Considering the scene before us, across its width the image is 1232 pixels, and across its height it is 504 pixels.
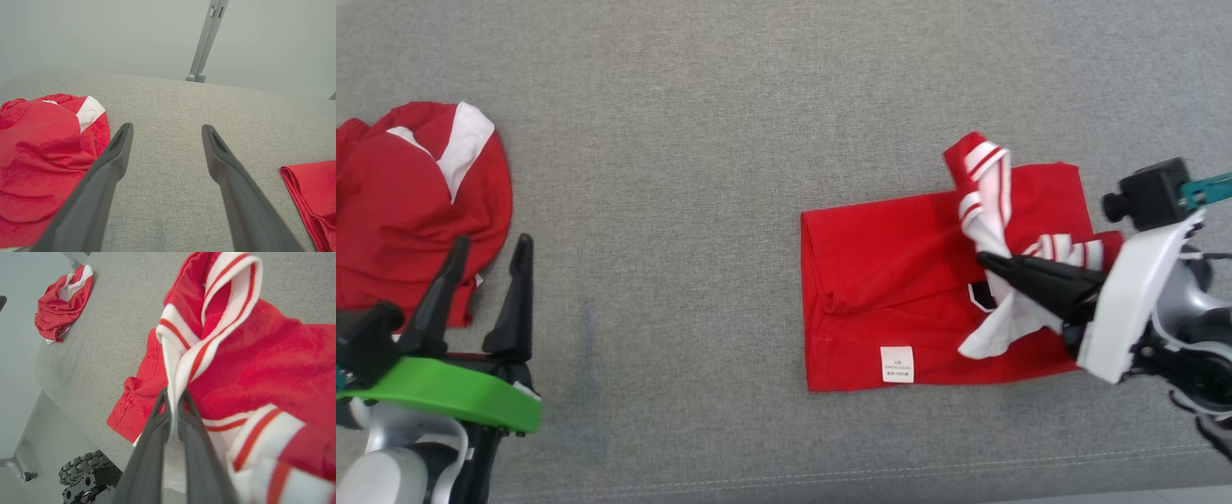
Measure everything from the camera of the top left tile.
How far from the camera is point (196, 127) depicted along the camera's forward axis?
303 millimetres

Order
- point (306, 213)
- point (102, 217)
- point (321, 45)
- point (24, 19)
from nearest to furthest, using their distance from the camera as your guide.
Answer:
point (102, 217)
point (306, 213)
point (24, 19)
point (321, 45)

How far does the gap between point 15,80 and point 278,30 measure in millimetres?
878

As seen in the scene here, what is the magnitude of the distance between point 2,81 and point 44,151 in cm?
70.7

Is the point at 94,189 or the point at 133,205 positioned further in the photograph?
the point at 133,205

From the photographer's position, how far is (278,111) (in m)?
0.402

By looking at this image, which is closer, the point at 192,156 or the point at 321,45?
the point at 192,156

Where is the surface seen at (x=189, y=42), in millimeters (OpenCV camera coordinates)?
(78, -316, 636)

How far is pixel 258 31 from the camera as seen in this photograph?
2.163 feet

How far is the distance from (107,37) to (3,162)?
55.2 centimetres

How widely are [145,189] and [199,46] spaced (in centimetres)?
60.8

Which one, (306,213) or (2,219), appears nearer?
(2,219)

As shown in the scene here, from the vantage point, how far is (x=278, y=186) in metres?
0.251

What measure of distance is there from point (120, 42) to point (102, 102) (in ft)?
1.270

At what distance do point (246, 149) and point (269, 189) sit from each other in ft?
0.226

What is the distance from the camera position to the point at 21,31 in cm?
50.2

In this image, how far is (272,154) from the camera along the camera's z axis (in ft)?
0.960

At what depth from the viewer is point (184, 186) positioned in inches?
8.77

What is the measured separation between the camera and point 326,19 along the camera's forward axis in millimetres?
661

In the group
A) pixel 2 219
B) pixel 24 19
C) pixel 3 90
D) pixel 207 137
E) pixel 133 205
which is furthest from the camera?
pixel 24 19

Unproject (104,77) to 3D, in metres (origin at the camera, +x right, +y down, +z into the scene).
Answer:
(-0.145, -0.111, 0.378)

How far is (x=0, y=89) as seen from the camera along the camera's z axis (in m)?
0.305

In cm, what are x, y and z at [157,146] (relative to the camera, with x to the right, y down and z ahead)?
(-1.6, 3.0, 25.7)
